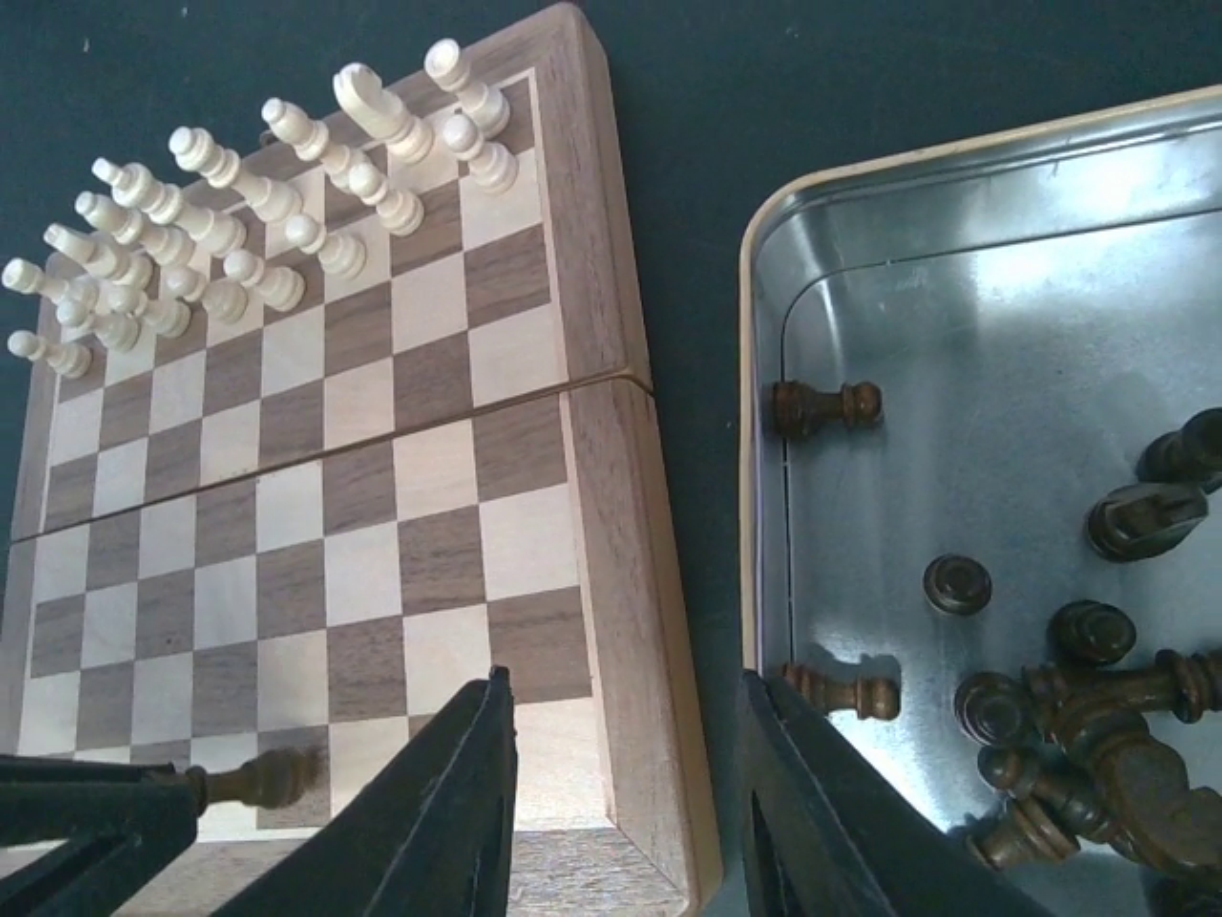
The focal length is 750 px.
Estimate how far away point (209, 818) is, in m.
0.246
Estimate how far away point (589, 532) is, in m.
0.212
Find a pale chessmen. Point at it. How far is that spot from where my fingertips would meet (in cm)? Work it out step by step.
Where the fingertips would meet: pixel (624, 721), depth ≈ 9.6 cm
Pale chessmen: pixel (482, 100), depth ≈ 25.1 cm
Forward = object depth - fingertip depth = 25.1 - 9.6 = 15.5 cm
Right of the fingertips ≈ -4.4 cm
Down from the fingertips ≈ -15.5 cm
Total distance = sqrt(forward^2 + right^2 + down^2) = sqrt(15.5^2 + (-4.4)^2 + (-15.5)^2) = 22.4 cm
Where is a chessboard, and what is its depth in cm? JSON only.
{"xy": [340, 505], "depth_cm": 25.1}
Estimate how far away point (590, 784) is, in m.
0.196
